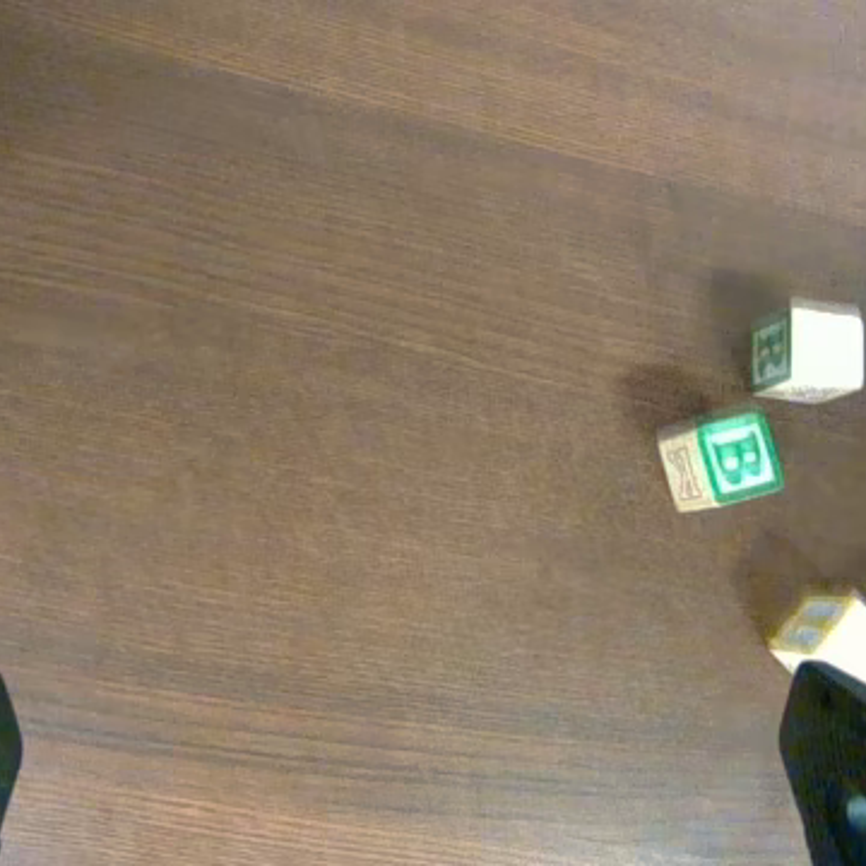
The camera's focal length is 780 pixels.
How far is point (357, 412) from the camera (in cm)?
31.0
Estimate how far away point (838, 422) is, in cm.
33.6
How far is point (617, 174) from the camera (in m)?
0.343
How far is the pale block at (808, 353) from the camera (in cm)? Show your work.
Real span ~ 4.1 cm
Edges: (808, 301), (808, 402)
Span in the image = 402 - 301 = 101 px
Distance from the camera = focal length * real span / span in the image = 780 * 4.1 / 101 = 31.7 cm
